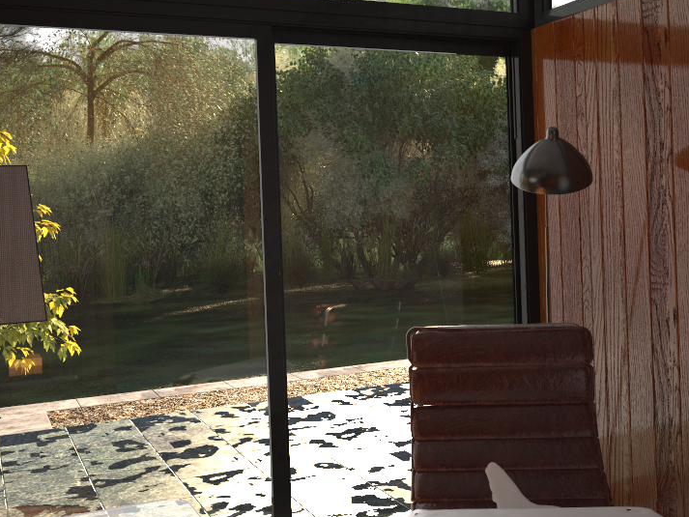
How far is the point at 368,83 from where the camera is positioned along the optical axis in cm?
315

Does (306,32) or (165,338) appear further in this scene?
(306,32)

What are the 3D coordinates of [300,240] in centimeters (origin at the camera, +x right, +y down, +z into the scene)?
(-16, -7, 306)

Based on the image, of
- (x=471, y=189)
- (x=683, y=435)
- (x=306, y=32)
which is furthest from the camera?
(x=471, y=189)

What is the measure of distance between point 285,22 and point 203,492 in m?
1.61

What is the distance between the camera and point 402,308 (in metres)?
3.23

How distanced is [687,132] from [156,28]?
5.69 feet

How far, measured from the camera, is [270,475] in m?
3.00

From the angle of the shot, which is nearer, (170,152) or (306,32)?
(170,152)

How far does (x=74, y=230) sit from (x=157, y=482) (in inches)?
33.8

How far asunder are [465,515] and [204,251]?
1.31 m

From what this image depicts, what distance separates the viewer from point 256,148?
2.94 meters

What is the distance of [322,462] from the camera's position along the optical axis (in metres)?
3.13

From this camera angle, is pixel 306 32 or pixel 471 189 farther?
pixel 471 189

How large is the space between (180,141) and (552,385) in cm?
143

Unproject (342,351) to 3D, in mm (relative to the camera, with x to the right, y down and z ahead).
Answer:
(-6, 337, 3142)

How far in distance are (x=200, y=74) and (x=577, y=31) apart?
54.1 inches

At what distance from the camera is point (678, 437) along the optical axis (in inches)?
108

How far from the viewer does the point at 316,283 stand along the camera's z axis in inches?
122

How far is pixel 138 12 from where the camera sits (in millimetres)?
2751

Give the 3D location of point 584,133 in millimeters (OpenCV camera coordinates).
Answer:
(878, -456, 3087)

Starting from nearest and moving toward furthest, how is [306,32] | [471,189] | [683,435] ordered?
1. [683,435]
2. [306,32]
3. [471,189]

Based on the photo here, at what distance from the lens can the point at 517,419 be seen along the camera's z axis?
2663 mm
